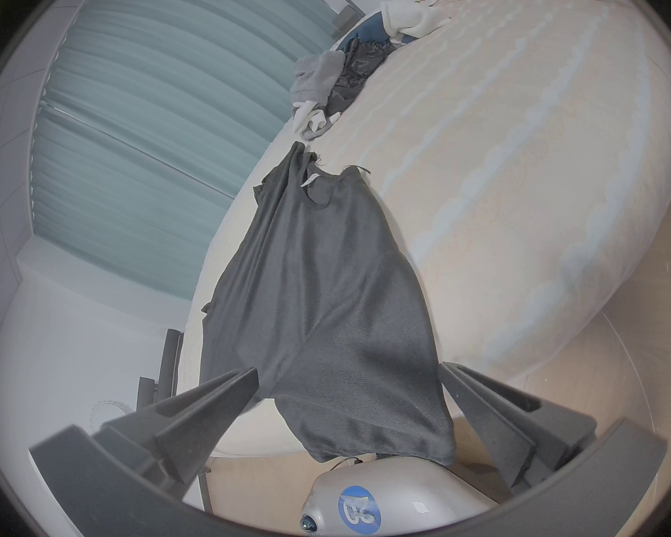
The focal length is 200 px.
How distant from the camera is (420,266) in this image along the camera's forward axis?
0.401 feet

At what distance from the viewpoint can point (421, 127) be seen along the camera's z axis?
166 mm

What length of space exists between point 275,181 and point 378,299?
1.266 feet

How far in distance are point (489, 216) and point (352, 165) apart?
0.181 metres

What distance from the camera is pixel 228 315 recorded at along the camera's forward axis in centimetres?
37.1

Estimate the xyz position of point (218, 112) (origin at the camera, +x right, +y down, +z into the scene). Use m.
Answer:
(-0.858, -1.127, 1.087)

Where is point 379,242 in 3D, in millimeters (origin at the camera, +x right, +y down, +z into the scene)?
(34, -20, 152)

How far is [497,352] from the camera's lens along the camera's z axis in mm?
82

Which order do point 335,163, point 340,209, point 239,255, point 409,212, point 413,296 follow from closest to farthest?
point 413,296 < point 409,212 < point 340,209 < point 335,163 < point 239,255

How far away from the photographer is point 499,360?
8.2cm

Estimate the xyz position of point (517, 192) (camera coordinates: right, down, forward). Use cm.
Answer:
(10.7, -4.5, 8.5)

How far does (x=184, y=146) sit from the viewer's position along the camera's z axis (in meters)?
1.156

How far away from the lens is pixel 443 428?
7.7 cm

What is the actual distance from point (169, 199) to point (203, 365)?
1725mm

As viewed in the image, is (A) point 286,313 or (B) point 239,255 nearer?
(A) point 286,313

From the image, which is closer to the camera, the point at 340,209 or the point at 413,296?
the point at 413,296

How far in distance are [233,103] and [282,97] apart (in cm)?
35.6

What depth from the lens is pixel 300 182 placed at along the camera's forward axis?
1.002 ft

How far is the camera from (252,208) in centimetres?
58.6

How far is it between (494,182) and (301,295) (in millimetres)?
194

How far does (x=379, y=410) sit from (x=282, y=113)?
5.697 feet

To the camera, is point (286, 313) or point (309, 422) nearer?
point (309, 422)

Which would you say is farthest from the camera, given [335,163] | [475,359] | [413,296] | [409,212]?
[335,163]
